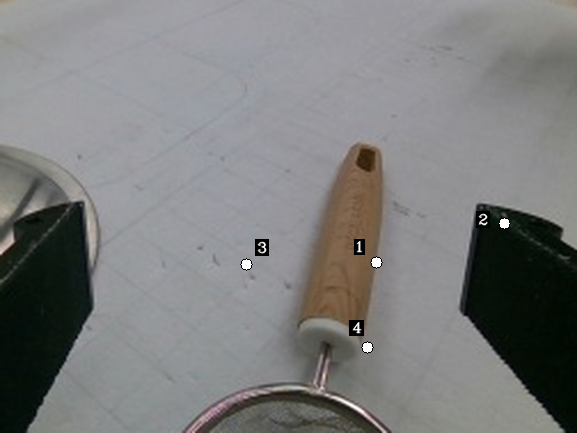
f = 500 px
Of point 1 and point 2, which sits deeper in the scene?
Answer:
point 1
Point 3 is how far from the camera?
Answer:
0.201 m
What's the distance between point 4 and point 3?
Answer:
0.056 m
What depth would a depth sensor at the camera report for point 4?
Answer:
0.181 m
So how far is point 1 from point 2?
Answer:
0.121 m
